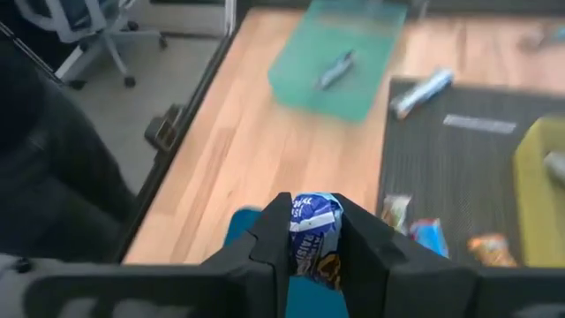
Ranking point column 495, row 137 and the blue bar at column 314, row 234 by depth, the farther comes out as point column 495, row 137.
